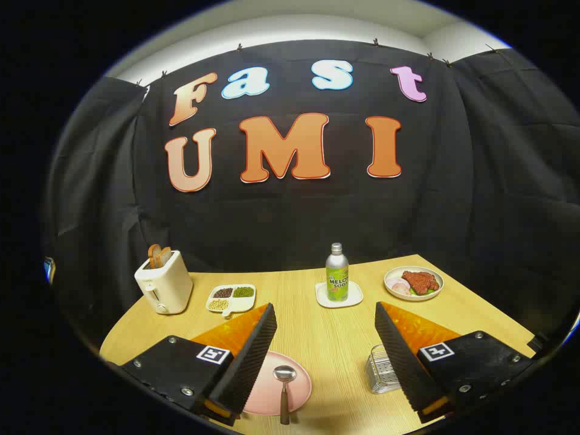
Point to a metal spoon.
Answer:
[284,380]

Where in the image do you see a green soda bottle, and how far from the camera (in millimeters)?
(336,273), 466 millimeters

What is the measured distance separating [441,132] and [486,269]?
30.38 inches

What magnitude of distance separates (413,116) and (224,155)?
2.641ft

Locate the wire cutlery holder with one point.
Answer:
(382, 370)

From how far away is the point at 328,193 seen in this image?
0.726m

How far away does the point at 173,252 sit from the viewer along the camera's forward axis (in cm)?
58.7

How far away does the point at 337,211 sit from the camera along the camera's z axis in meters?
0.736

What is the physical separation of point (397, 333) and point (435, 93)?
1.078 meters

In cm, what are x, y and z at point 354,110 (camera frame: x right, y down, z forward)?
(23.1, -48.9, 64.1)

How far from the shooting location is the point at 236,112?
693mm

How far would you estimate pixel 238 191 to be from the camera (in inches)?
30.11

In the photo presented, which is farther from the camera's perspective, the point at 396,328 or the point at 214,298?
the point at 214,298

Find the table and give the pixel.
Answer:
(308, 332)

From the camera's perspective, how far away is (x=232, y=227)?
31.53 inches

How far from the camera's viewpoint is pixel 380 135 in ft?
2.137

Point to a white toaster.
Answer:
[164, 284]

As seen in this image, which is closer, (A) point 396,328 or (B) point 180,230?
(A) point 396,328

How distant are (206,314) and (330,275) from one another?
378mm

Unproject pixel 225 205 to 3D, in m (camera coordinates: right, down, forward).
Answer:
(-0.266, -0.059, 0.784)

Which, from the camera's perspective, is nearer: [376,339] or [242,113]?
[376,339]

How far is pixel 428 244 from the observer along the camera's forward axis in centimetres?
71.5
